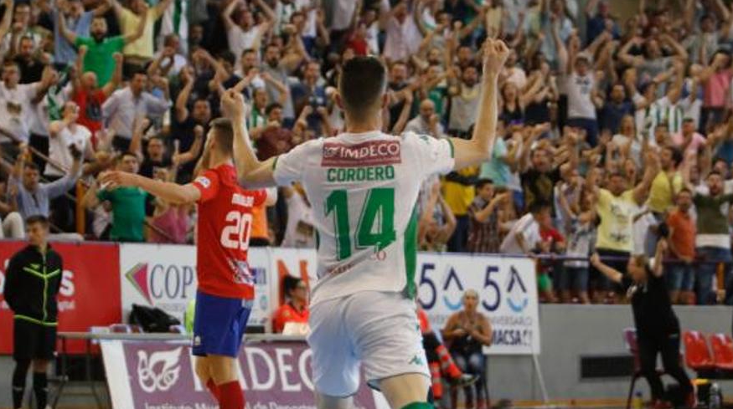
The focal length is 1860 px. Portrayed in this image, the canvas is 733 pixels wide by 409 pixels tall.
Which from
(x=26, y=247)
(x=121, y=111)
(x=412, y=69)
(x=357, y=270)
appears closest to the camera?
(x=357, y=270)

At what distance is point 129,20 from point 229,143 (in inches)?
489

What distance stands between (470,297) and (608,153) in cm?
488

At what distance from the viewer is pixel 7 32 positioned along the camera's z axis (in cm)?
2387

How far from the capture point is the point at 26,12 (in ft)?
78.7

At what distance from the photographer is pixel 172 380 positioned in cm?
2197

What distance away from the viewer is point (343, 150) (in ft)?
28.2

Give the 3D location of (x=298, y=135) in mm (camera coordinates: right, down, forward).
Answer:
(-875, -897, 24006)

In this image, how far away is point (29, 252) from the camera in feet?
66.3

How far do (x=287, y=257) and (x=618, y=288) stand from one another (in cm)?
693

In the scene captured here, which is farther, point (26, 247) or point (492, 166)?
point (492, 166)

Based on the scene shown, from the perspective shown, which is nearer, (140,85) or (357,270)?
(357,270)

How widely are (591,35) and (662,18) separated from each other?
1.62 meters

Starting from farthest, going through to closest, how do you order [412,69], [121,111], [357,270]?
1. [412,69]
2. [121,111]
3. [357,270]

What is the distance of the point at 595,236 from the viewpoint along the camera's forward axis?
27.6 m

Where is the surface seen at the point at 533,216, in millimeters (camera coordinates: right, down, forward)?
(2418, 170, 26956)

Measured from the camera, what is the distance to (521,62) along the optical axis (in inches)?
1243

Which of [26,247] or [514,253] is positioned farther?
[514,253]

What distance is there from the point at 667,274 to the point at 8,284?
465 inches

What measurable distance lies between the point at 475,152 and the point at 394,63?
62.1 ft

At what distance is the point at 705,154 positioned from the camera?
98.5 feet

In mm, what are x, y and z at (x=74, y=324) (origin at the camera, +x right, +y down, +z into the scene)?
(-3443, 1414, 22040)

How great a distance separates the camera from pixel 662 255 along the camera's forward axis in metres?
26.6
